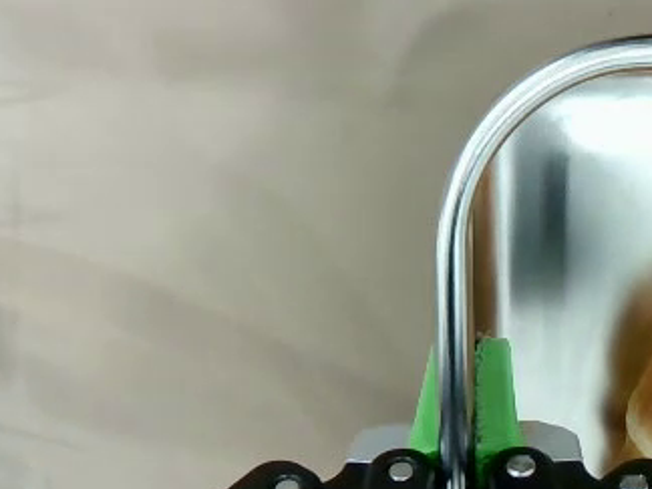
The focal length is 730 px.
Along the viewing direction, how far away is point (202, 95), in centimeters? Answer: 19.8
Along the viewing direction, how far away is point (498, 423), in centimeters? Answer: 11.8
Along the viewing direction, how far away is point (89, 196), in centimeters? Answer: 21.3
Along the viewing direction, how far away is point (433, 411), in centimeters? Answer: 12.5
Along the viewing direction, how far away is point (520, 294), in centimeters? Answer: 17.6
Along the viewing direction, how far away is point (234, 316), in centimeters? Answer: 21.5
